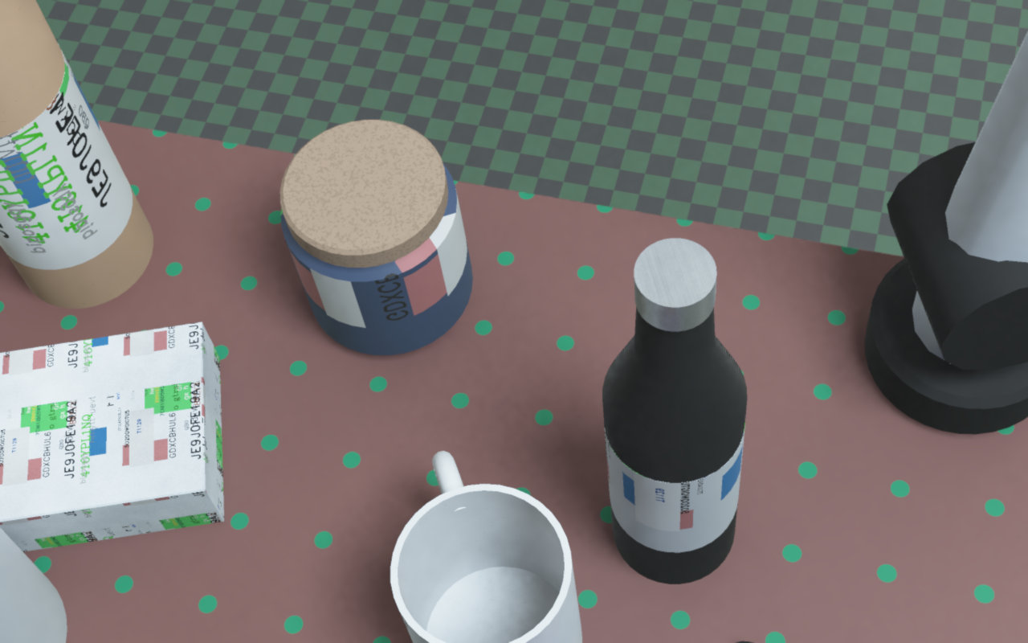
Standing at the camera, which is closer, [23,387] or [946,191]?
[946,191]

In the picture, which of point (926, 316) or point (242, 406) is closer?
point (926, 316)

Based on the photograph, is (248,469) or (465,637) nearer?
(465,637)

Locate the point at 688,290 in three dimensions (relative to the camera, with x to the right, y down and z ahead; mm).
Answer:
(63, -11, 552)

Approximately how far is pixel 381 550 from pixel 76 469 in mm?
156

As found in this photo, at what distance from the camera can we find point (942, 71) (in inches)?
65.32

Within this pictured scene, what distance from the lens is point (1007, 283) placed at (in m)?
0.663

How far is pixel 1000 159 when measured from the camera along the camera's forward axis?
63.1 cm

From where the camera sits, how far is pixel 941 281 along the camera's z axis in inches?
27.01

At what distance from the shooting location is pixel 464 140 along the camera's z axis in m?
1.668

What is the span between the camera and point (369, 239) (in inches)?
29.03

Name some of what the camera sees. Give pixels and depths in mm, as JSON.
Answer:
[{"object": "jar", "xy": [377, 236], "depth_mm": 738}]

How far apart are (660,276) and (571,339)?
0.260 m

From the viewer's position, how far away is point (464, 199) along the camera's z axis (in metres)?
0.867

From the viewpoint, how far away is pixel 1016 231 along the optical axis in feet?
2.130

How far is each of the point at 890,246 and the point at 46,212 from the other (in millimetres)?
991

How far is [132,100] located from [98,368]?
1017 millimetres

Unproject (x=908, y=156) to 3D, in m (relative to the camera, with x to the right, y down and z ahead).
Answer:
(0.414, -0.173, 1.605)
